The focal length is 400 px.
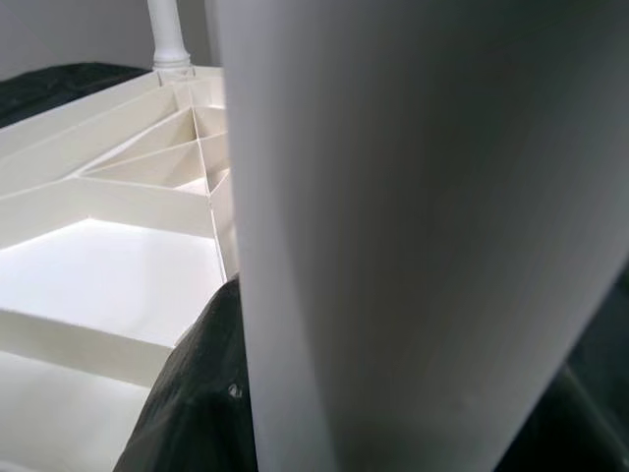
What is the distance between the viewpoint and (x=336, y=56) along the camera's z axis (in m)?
0.04

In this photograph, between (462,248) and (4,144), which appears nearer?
(462,248)

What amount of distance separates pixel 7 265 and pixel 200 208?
0.356 feet

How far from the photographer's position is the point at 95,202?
260 mm

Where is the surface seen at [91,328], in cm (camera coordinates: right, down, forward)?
(-8.9, 3.9, 15.7)

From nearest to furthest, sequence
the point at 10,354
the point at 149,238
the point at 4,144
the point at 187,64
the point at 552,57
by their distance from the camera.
the point at 552,57, the point at 10,354, the point at 149,238, the point at 4,144, the point at 187,64

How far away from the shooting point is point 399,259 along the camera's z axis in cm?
5.2

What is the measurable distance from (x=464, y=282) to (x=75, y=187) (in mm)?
280

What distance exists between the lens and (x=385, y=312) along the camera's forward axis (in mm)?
56

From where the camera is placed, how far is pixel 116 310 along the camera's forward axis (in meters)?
0.19

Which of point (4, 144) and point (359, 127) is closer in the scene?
point (359, 127)

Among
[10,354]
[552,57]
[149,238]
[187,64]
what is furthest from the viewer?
[187,64]

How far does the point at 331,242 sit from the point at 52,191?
0.28 meters

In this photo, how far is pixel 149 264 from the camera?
220 mm

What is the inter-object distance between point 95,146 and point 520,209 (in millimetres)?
381

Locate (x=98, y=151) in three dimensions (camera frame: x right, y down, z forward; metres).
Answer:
(-0.191, -0.069, 0.347)

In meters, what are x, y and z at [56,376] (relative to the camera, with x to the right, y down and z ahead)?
(-0.108, 0.061, 0.164)

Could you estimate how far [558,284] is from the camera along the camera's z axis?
0.173ft

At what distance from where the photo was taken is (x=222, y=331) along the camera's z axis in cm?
6.6

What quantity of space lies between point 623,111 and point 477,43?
0.02 metres

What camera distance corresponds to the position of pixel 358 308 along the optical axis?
0.06 metres

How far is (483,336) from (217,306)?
44 millimetres

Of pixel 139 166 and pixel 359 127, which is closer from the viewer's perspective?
pixel 359 127
